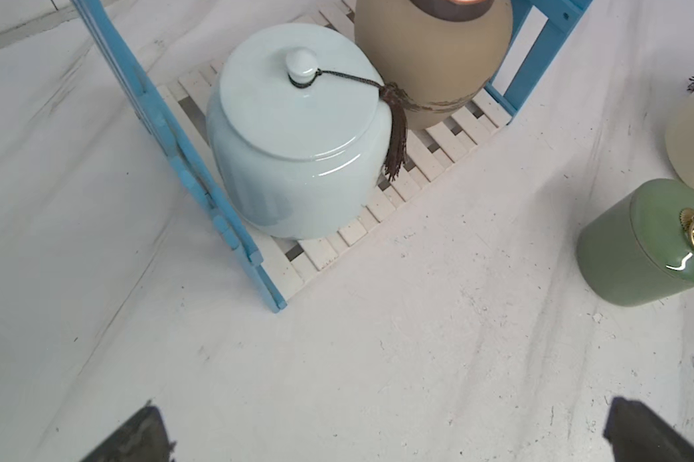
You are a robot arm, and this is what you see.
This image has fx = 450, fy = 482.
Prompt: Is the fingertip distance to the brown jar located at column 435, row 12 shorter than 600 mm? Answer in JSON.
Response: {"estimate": true}

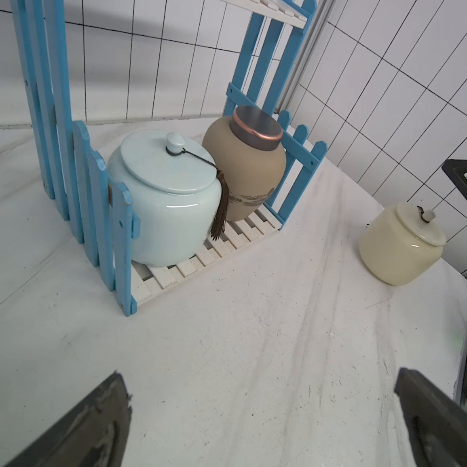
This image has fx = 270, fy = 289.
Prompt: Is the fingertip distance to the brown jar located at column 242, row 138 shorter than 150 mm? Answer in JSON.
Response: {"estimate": false}

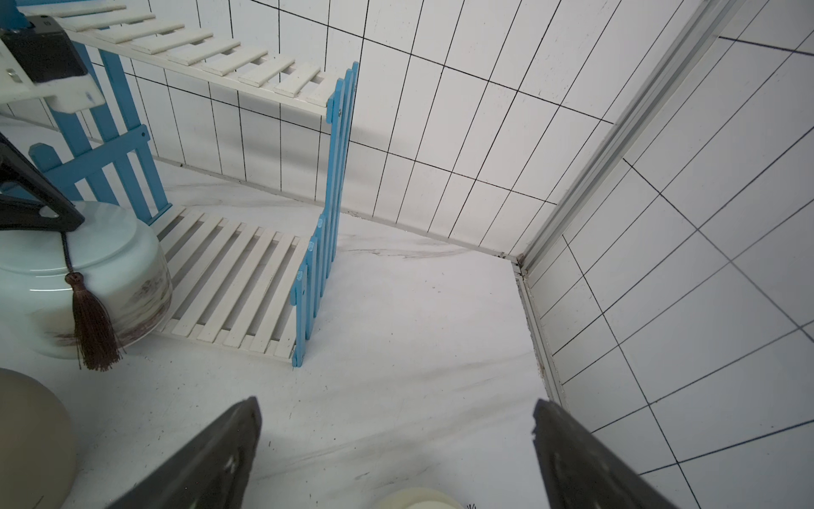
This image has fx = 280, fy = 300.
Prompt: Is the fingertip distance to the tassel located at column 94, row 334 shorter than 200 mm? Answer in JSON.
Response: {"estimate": false}

